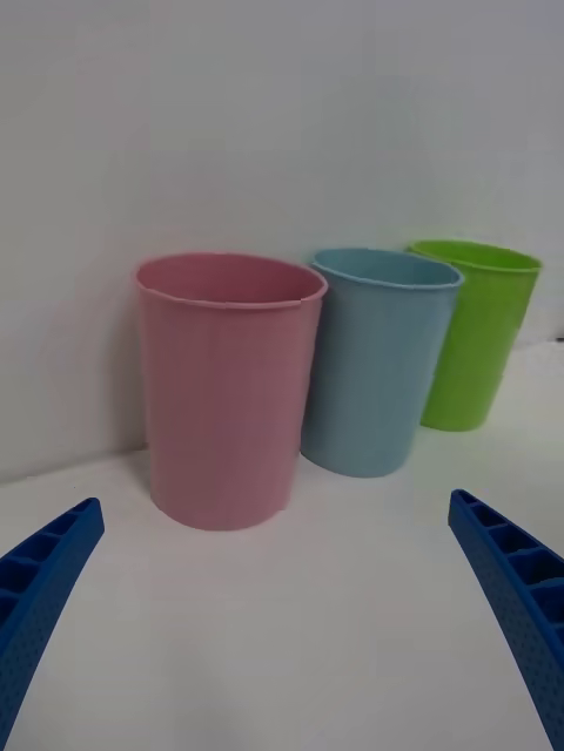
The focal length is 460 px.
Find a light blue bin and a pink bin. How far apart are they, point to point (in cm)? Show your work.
Light blue bin: at (381, 335), depth ≈ 44.5 cm
Pink bin: at (226, 364), depth ≈ 35.4 cm
Offset in the image plane ≈ 14.2 cm
Depth offset = 44.5 - 35.4 = 9.1 cm
Straight-line distance = √(offset in the image plane² + depth offset²) = √(14.2² + 9.1²) = 16.9 cm
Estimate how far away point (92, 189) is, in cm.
39.6
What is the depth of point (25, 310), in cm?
41.1
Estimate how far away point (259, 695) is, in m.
0.306
